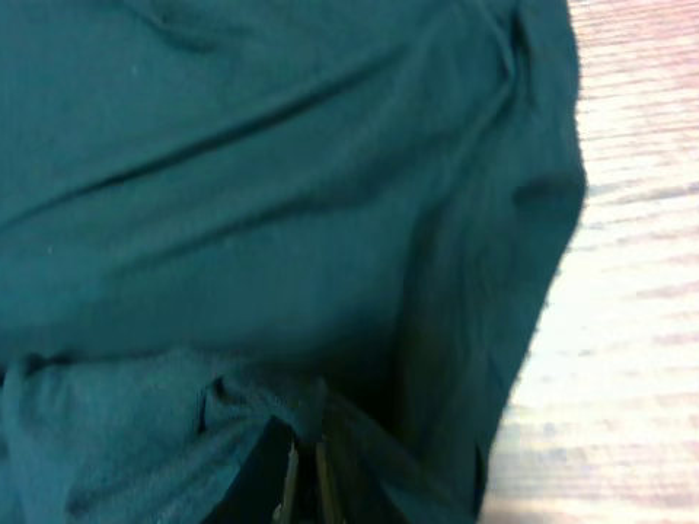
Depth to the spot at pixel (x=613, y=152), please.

The spot at pixel (x=613, y=152) sits about 197 mm away.

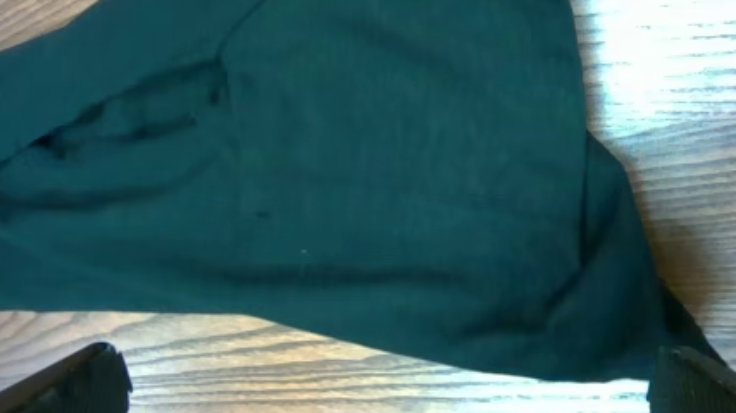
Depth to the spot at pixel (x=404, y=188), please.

The spot at pixel (x=404, y=188) sits about 268 mm away.

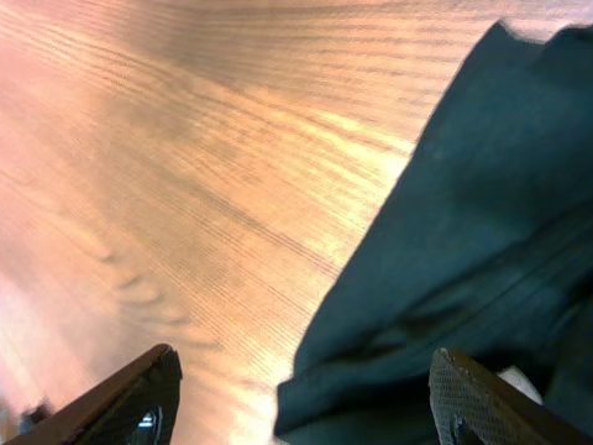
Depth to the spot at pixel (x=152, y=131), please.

The spot at pixel (x=152, y=131) sits about 301 mm away.

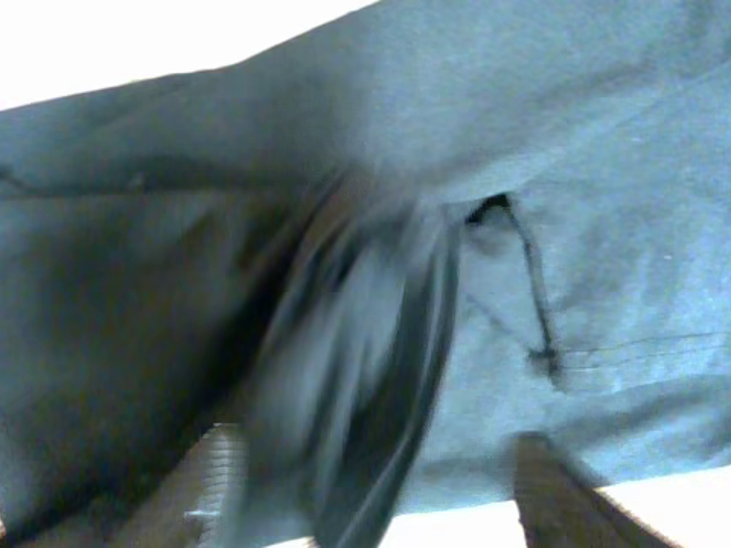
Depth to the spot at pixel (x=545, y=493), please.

The spot at pixel (x=545, y=493) sits about 69 mm away.

